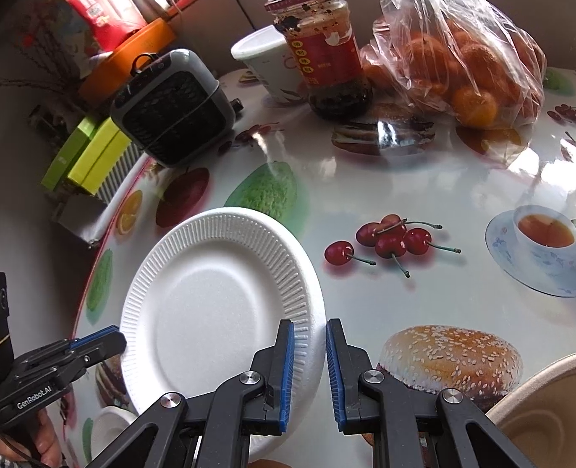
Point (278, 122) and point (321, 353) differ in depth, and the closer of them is point (321, 353).
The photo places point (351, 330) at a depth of 139 millimetres.
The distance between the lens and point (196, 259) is 183 millimetres.
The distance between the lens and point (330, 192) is 194 millimetres.
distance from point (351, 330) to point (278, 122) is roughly 232 millimetres
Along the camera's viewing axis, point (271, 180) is 227 millimetres out.
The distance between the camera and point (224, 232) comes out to 174 millimetres.
